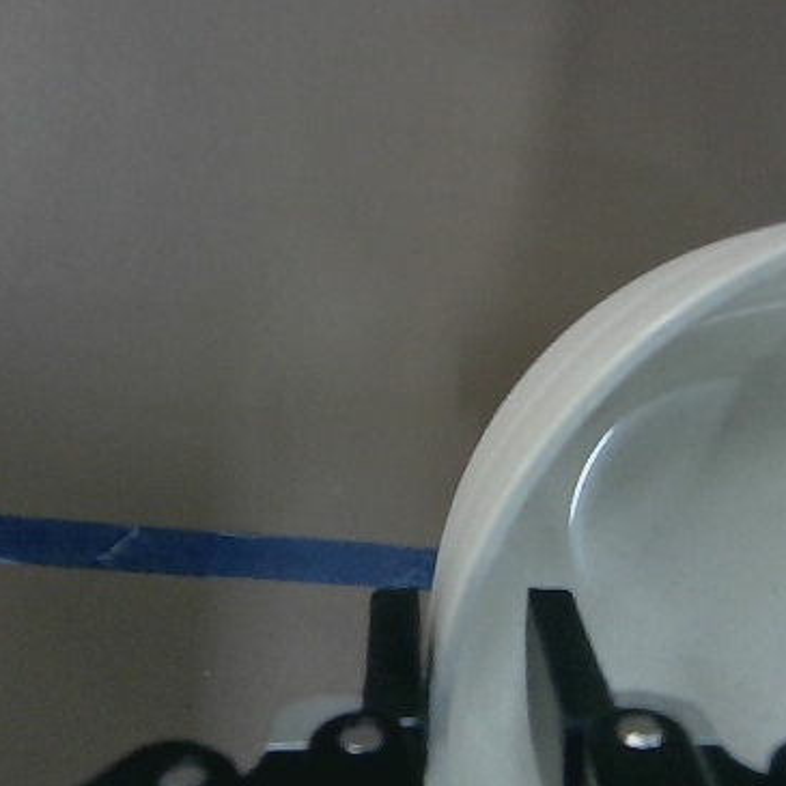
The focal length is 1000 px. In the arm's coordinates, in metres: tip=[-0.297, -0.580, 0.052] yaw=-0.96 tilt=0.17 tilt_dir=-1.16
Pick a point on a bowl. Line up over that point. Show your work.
Bowl: pixel (780, 485)
Going straight down, the gripper lands at: (416, 530)
Gap right in the image ≈ 0.070 m
Gap up in the image ≈ 0.012 m
Image right, in the arm's axes = (cos(yaw), sin(yaw)) = (cos(-0.96), sin(-0.96)) = (0.574, -0.819)
Image up, in the arm's axes = (-sin(yaw), cos(yaw)) = (0.819, 0.574)
Move = gap right × image right + gap up × image up = 0.070 × (0.574, -0.819) + 0.012 × (0.819, 0.574) = (0.050, -0.050) m
Target = tip + move = (-0.297, -0.580) + (0.050, -0.050) = (-0.247, -0.630) m
Distance to move = √(0.050² + (-0.050)²) = 0.071 m
Already lined up (within 0.02 m)? 0.071 ≥ 0.02, so no
